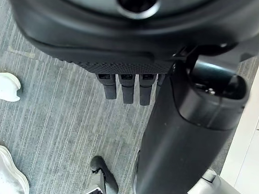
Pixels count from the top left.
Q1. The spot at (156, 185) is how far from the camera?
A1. 85 millimetres

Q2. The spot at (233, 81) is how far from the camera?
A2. 59 millimetres

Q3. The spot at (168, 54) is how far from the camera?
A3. 61 millimetres

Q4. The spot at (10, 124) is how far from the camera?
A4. 625 millimetres

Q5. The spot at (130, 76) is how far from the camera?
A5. 125 millimetres

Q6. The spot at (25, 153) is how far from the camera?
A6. 628 millimetres

